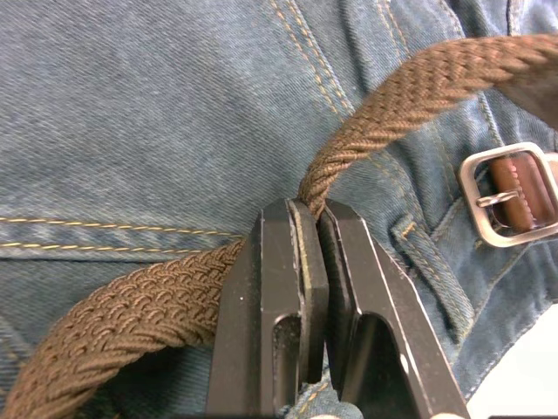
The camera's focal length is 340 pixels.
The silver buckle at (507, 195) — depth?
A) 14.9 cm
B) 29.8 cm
A)
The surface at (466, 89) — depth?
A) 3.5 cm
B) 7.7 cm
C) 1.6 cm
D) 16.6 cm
B)
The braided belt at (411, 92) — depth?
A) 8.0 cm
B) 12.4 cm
A)
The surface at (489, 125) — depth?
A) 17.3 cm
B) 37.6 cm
A)
